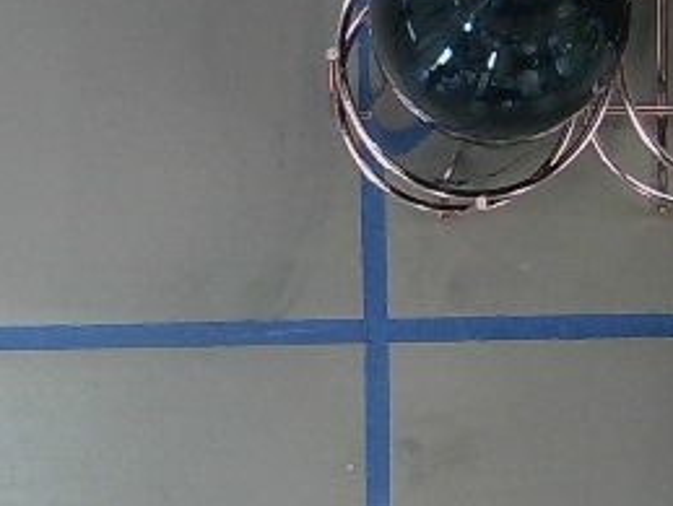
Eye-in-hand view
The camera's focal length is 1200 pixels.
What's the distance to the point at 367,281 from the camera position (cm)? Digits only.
48.7
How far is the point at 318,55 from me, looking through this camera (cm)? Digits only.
49.0
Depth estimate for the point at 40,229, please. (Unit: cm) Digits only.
48.9
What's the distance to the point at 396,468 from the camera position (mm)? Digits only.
485
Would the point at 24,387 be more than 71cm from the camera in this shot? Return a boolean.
False
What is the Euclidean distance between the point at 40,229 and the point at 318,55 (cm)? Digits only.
13.2
